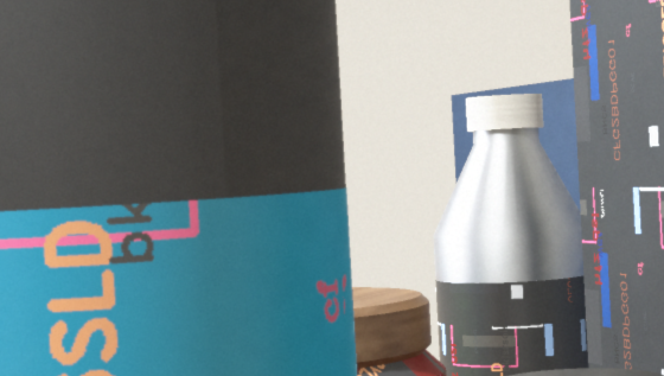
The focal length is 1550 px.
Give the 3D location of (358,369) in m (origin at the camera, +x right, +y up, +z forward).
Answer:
(0.007, -0.044, 0.379)

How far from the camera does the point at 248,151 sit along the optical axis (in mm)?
219

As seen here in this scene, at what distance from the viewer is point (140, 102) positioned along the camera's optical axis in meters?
0.211

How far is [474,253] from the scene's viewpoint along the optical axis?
23.18 inches

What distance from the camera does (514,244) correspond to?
22.98 inches

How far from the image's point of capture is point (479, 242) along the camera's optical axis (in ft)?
1.928

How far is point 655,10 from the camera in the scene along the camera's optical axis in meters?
0.446

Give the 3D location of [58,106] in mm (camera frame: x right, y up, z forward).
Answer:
(-37, 11, 210)

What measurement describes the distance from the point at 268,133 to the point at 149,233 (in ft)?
0.076

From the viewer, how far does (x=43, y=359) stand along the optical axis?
21.1 centimetres

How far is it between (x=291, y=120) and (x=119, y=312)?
0.125ft

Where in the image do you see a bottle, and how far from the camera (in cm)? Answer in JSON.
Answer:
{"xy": [505, 273], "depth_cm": 58.4}

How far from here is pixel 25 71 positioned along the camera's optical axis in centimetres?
21.0
